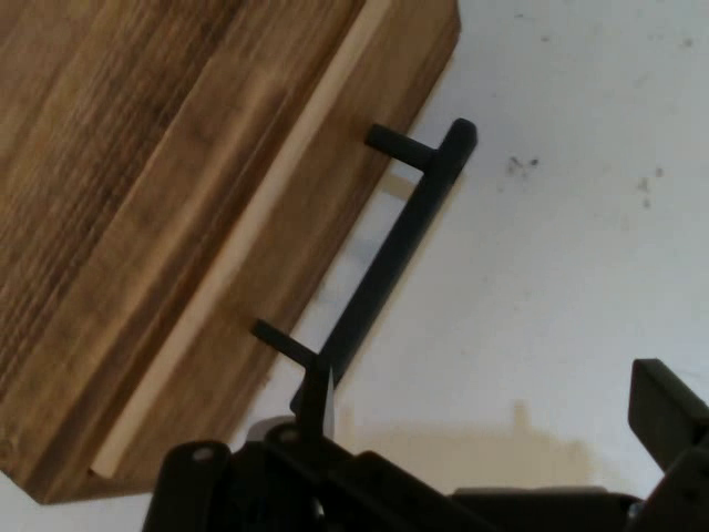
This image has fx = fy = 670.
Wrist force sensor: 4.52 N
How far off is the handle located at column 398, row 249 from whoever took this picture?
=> About 13.8 in.
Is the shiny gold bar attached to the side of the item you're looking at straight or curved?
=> The bar is straight, but it's black rather than gold.
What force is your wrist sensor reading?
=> 4.52 N
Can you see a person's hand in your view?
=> No, there's no hand in view.
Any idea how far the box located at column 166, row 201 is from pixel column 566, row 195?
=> About 9.2 in.
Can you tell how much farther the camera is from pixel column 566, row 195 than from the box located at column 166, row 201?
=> About 3.4 in.
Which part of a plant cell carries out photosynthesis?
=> The chloroplast
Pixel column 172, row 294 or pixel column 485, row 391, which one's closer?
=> Pixel column 172, row 294.
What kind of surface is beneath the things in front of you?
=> A whitish surface with small dark marks
